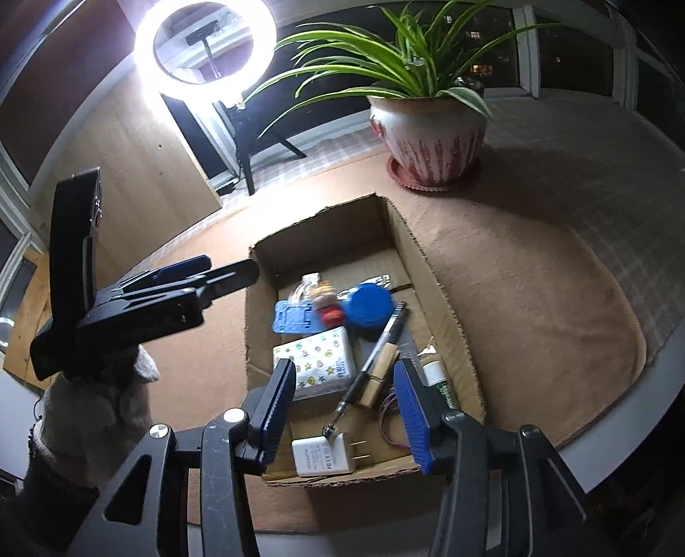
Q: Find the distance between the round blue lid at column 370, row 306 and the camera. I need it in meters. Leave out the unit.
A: 0.255
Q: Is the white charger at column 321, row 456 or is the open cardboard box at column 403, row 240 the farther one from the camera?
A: open cardboard box
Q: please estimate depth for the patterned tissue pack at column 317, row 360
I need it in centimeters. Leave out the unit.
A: 22.9
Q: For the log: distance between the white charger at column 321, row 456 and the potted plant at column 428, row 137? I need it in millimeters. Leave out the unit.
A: 343
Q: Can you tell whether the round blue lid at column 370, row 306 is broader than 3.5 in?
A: No.
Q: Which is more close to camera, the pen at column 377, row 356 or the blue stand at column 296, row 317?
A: pen
